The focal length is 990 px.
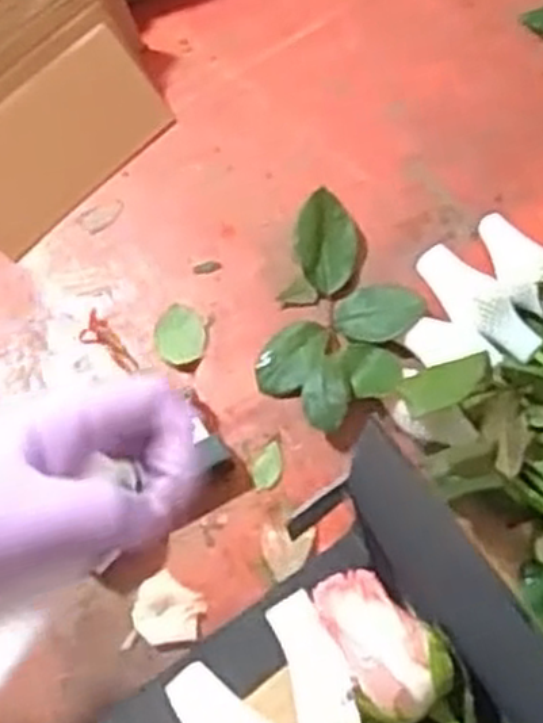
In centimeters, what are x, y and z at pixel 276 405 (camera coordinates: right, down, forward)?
(0.3, 2.3, 56.6)

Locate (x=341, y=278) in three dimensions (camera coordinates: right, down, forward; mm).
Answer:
(42, -50, 583)

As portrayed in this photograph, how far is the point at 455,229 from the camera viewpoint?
23.05 inches

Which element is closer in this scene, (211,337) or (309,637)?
(309,637)

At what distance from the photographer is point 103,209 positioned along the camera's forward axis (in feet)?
2.04

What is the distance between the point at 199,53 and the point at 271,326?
0.21m

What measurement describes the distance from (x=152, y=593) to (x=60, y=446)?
7.17 inches

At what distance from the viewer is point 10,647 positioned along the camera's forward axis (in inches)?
14.59

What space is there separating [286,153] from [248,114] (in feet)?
0.14

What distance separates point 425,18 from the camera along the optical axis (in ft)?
2.17

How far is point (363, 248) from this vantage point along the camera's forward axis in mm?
590

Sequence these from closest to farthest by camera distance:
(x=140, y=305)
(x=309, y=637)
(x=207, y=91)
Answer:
(x=309, y=637)
(x=140, y=305)
(x=207, y=91)

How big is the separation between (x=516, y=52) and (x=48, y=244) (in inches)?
13.13

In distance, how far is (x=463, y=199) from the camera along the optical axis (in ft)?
1.94

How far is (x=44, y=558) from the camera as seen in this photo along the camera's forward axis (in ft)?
1.20

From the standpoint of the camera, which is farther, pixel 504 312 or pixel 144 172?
pixel 144 172

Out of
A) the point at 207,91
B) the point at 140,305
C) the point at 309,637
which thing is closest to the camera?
the point at 309,637

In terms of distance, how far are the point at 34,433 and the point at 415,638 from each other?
0.493 ft

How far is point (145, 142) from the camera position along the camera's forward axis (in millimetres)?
633

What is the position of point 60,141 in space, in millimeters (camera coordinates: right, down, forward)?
(-133, -139, 614)

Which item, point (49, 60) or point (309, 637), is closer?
point (309, 637)

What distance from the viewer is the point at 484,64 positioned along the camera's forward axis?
0.64 m

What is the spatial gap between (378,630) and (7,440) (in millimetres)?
146
